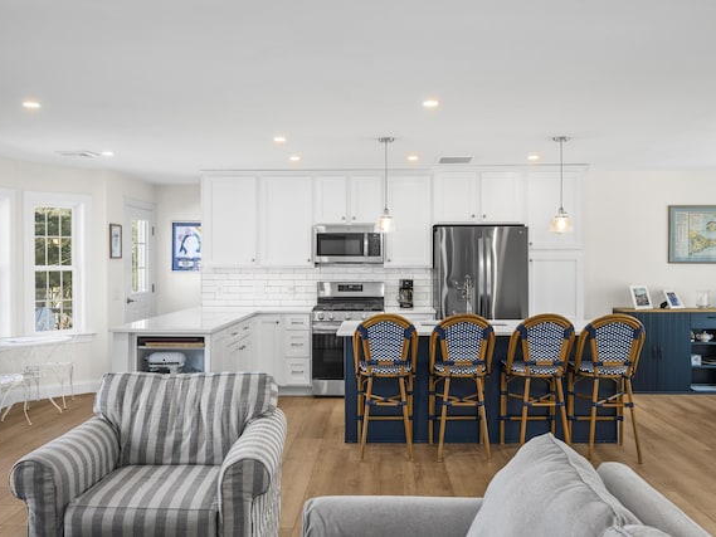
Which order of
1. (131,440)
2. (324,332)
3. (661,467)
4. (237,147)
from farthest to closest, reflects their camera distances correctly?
1. (324,332)
2. (237,147)
3. (661,467)
4. (131,440)

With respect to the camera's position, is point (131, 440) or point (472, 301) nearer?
point (131, 440)

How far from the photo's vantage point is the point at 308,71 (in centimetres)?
331

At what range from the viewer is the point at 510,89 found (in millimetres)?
3662

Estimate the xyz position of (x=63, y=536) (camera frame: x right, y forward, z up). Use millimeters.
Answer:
(-1122, 2403, -1021)

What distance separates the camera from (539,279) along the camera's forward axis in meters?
6.69

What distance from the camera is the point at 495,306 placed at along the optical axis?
6.41 meters

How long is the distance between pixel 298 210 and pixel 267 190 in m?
0.41

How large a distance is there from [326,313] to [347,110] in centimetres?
291

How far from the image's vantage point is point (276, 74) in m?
3.38

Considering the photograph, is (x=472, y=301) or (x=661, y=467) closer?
(x=661, y=467)

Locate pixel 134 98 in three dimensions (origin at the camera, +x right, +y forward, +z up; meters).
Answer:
(-1.38, 3.89, 1.05)

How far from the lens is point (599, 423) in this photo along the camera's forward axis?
4.80 m

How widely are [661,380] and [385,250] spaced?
127 inches

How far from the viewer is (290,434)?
5.12 meters

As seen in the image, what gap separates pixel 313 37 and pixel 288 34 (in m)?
0.11

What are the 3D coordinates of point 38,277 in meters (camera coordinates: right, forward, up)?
(-3.31, 6.53, -0.09)

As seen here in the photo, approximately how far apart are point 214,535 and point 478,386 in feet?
8.17

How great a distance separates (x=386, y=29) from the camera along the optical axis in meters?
2.72

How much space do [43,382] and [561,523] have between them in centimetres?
638

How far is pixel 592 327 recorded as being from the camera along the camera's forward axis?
4.31 m

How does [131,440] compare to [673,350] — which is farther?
[673,350]

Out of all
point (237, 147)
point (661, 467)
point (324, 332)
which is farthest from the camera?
point (324, 332)
